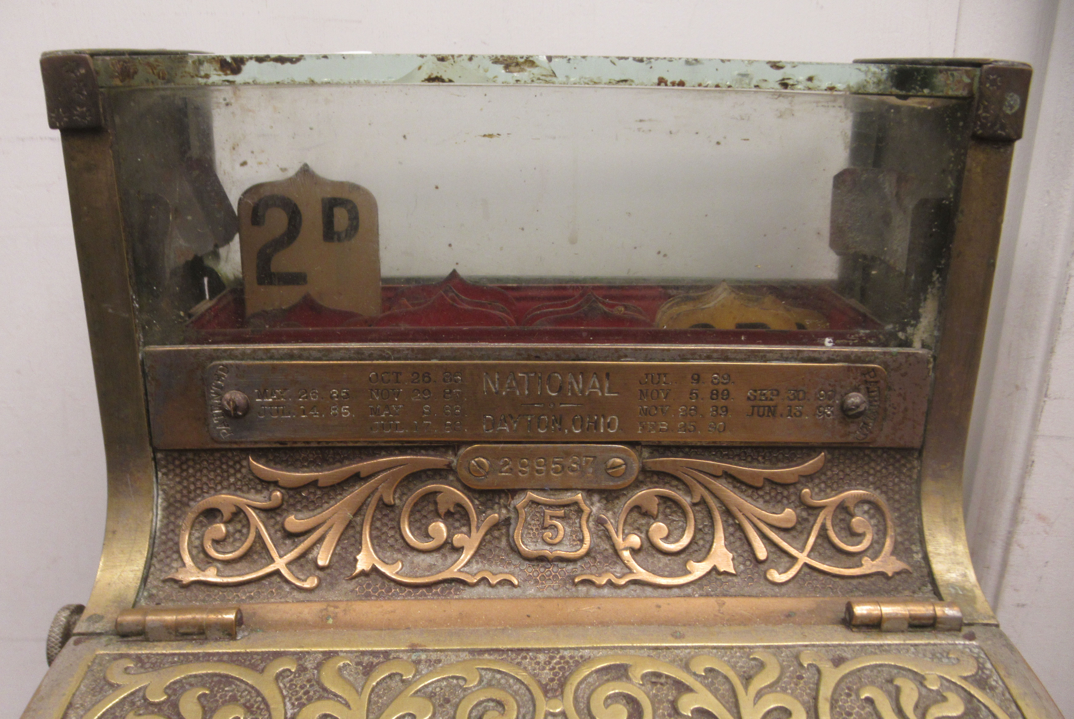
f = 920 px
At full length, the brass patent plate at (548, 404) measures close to 206 mm.
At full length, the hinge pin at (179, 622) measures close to 37 mm.
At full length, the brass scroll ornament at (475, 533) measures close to 221 mm.
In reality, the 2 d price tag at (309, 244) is 47 mm wide.
